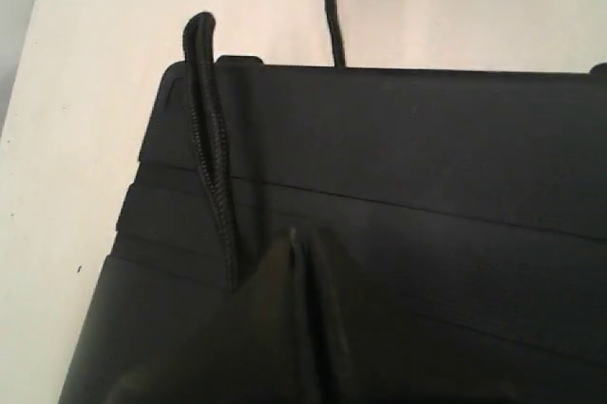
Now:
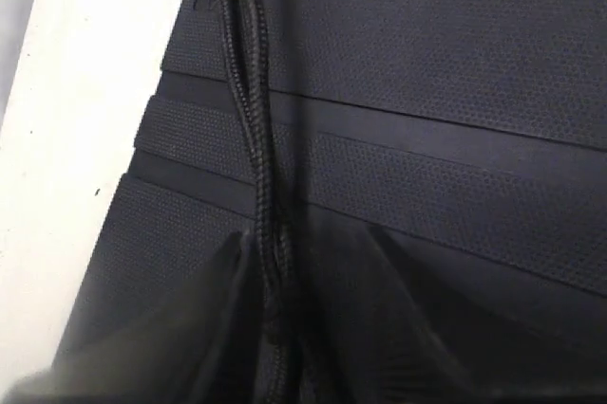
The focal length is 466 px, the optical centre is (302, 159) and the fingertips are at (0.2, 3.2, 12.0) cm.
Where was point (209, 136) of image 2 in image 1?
[183, 218]
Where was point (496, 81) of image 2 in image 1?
[410, 169]
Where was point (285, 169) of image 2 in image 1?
[249, 245]
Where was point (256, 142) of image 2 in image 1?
[221, 221]
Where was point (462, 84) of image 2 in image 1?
[384, 171]
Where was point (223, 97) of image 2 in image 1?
[194, 184]
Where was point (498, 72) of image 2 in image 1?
[413, 162]
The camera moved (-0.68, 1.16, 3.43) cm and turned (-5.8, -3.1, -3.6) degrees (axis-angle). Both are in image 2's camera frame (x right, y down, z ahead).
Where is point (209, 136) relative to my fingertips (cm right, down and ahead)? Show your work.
Match in image 1: (183, 218)
Lens distortion: small
Corrected for the turn = (183, 218) rotated by (5.8, 3.1, 3.6) degrees = (208, 163)
Disparity in y = 163 - 136 = 27 px
Pixels from centre = 163 - 159 = 4 px
Depth = (focal length × move down - pixels from centre × move ahead) / disparity = (466 × 1.16 - 4 × 3.43) / 27 = (540.56 - 13.72) / 27 = 526.84 / 27 = 19.5 cm
Right of the camera = (x - centre x) × depth / focal length = (209 - 302) × 19.5 / 466 = -3.9 cm
Down from the camera = (y - centre y) × depth / focal length = (136 - 159) × 19.5 / 466 = -1.0 cm
From the fingertips = (right, down, depth) - fingertips = (-3.9, -1.0, 19.5) - (0.2, 3.2, 12.0) = (-4.1, -4.2, 7.5) cm
Between the fingers? no
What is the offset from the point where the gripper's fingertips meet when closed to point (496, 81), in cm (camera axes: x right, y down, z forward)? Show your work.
Match in image 1: (410, 169)
Lens distortion: small
Corrected for the turn = (410, 169) rotated by (5.8, 3.1, 3.6) degrees = (438, 129)
Disparity in x = 438 - 496 = -58 px
Pixels from centre = 438 - 302 = 136 px
Depth = (focal length × move right - pixels from centre × move ahead) / disparity = (466 × (-0.68) - 136 × 3.43) / (-58) = (-316.88 - 466.48) / (-58) = -783.36 / (-58) = 13.5 cm
Right of the camera = (x - centre x) × depth / focal length = (496 - 302) × 13.5 / 466 = 5.6 cm
Down from the camera = (y - centre y) × depth / focal length = (81 - 159) × 13.5 / 466 = -2.3 cm
From the fingertips = (right, down, depth) - fingertips = (5.6, -2.3, 13.5) - (0.2, 3.2, 12.0) = (5.4, -5.5, 1.5) cm
Between the fingers? no
